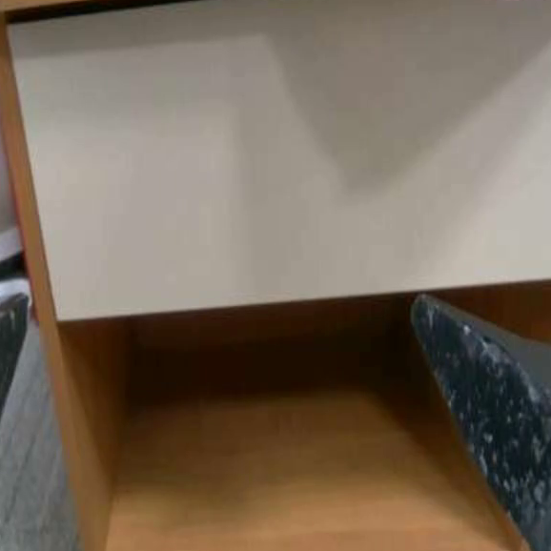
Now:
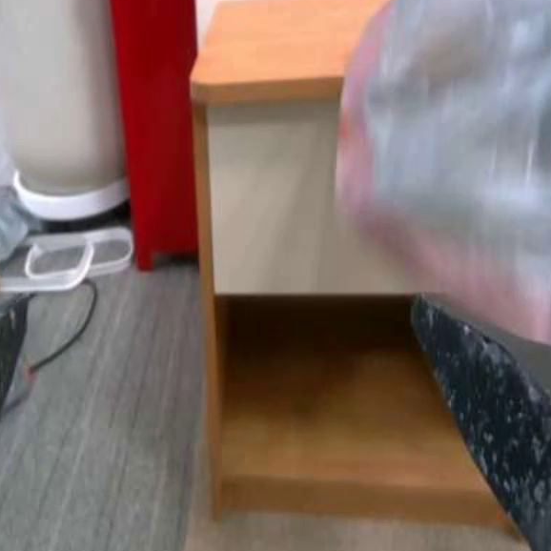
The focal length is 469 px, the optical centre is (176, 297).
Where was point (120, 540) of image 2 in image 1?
out of view
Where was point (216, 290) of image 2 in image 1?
[60, 312]
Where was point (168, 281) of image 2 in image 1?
hidden
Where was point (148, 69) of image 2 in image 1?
hidden
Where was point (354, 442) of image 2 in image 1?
[281, 511]
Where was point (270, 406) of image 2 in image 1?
[175, 474]
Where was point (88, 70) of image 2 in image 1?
out of view
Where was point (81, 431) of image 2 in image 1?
out of view
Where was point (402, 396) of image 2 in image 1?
[339, 443]
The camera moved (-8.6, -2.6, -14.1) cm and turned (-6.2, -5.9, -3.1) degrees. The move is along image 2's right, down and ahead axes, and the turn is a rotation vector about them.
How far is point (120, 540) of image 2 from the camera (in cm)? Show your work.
In image 1: out of view, so can't triangulate
Depth by eye ≈ 62.3 cm
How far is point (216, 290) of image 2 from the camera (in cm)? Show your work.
In image 1: (60, 312)
Lens distortion: small
With the camera's turn undone = (60, 312) rotated by (6.2, 5.9, 3.1) degrees = (111, 256)
Disparity in x = 111 - 216 = -105 px
Pixels from centre = 111 - 176 = -65 px
Depth = (focal length * move right - pixels from centre * move ahead) / disparity = (469 * (-8.6) - (-65) * (-14.1)) / (-105) = (-4033.4 - 916.5) / (-105) = -4949.9 / (-105) = 47.1 cm
